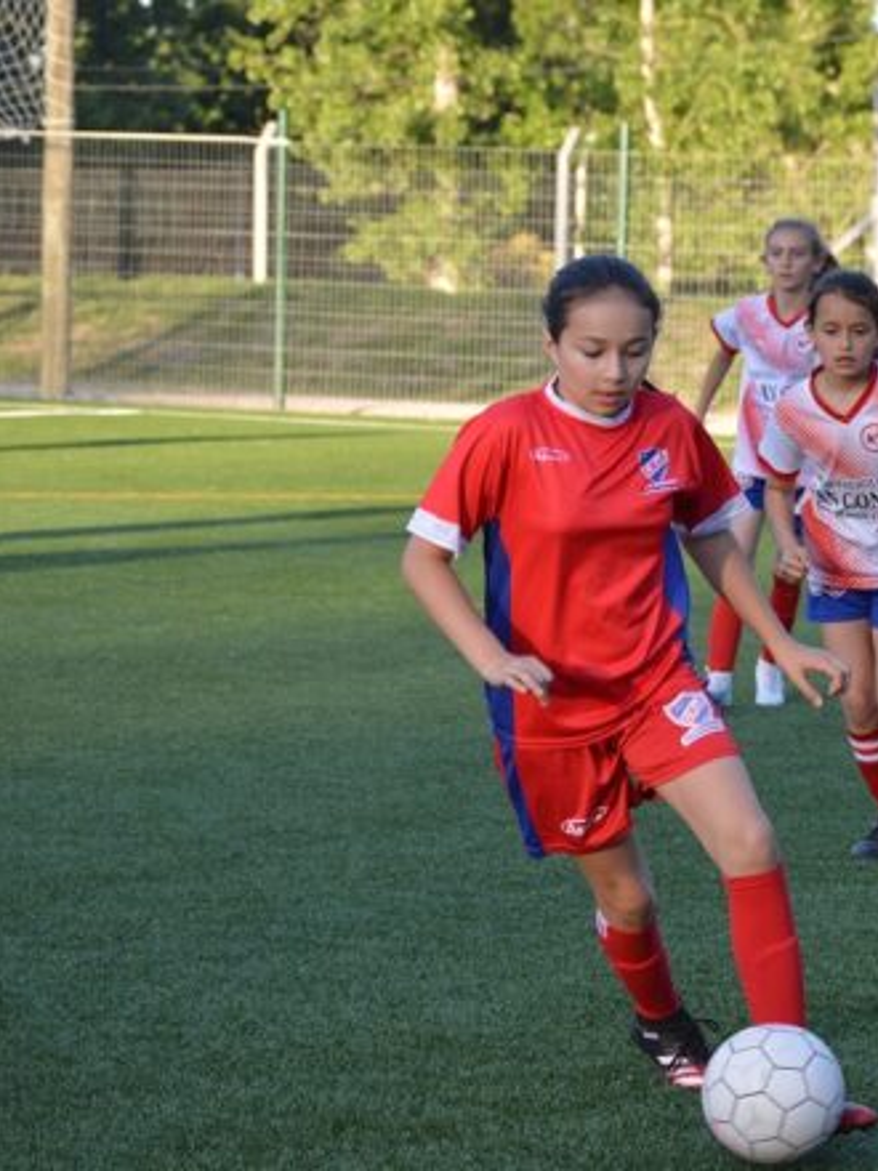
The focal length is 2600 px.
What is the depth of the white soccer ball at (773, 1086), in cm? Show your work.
Endpoints: (701, 1094), (846, 1094)
Physical span ≈ 24.7 cm
Apparent span = 846 − 701 = 145 px
Depth = focal length × physical span ÷ apparent span = 2600 × 24.7 ÷ 145 = 442.9 cm
